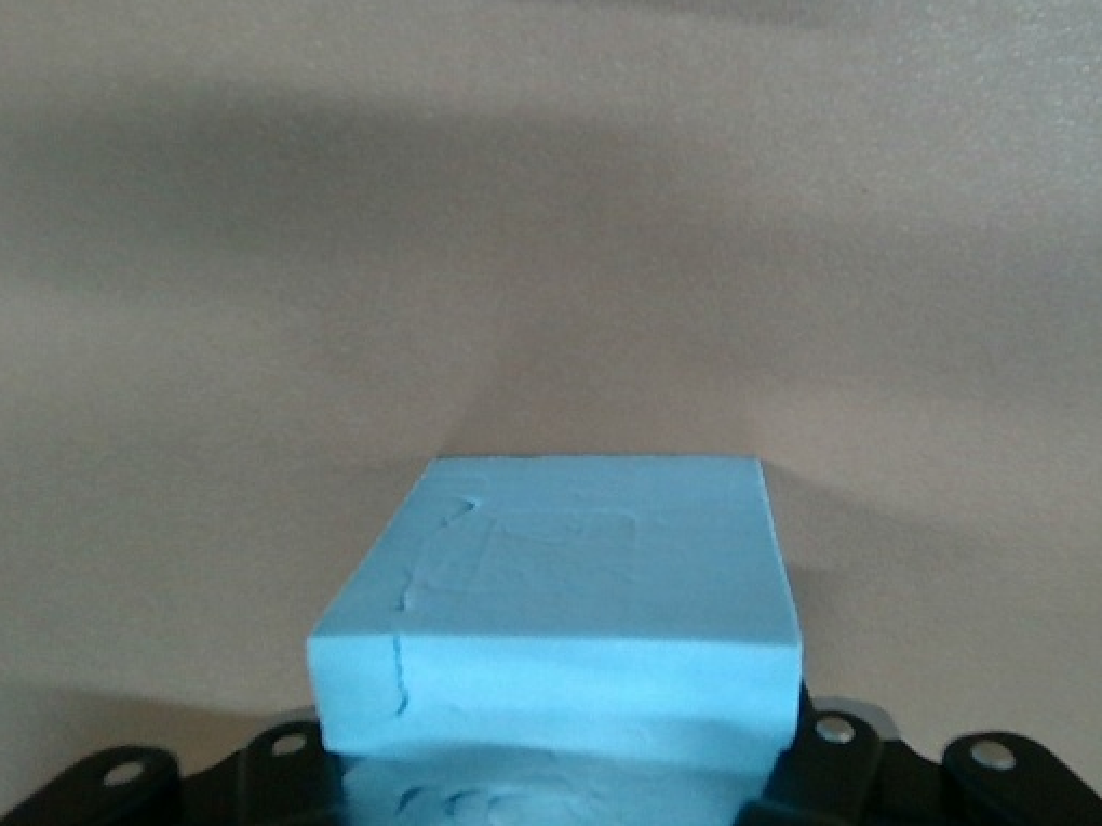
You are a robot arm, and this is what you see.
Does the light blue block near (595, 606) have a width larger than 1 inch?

Yep

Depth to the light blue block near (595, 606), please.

4.2 inches

